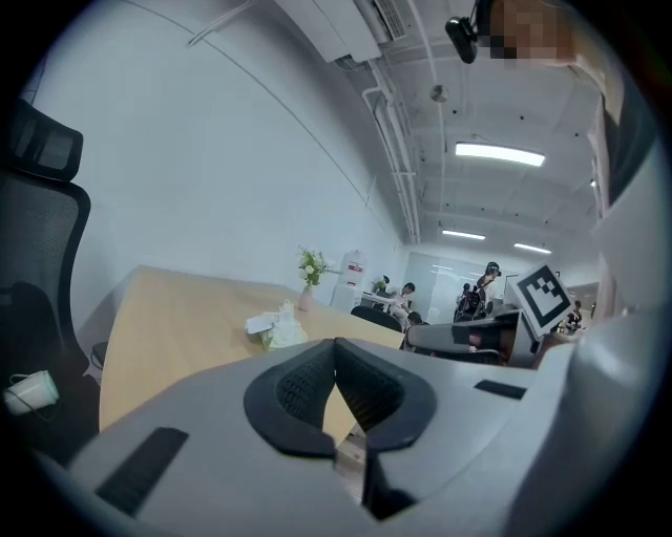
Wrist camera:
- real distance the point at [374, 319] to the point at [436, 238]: 15.6 feet
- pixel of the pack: [275, 326]
